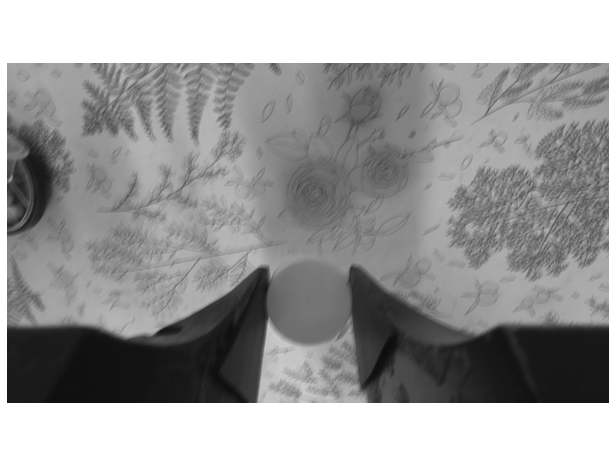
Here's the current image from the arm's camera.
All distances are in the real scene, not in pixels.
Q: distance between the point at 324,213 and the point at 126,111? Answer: Around 14.4 cm.
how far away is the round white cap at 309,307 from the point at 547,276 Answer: Around 14.6 cm.
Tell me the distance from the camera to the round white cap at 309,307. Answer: Around 13.5 cm.
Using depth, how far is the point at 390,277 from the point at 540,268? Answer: Around 8.6 cm.
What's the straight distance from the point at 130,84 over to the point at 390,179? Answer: Around 17.2 cm.
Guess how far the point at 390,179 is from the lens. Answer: Around 17.9 cm.
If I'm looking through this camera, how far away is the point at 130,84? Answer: Around 19.1 cm.
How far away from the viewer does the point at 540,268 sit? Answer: Around 17.7 cm.
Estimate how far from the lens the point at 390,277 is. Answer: Around 19.4 cm.
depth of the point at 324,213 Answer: Around 19.1 cm.
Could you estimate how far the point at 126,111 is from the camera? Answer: Around 19.6 cm.
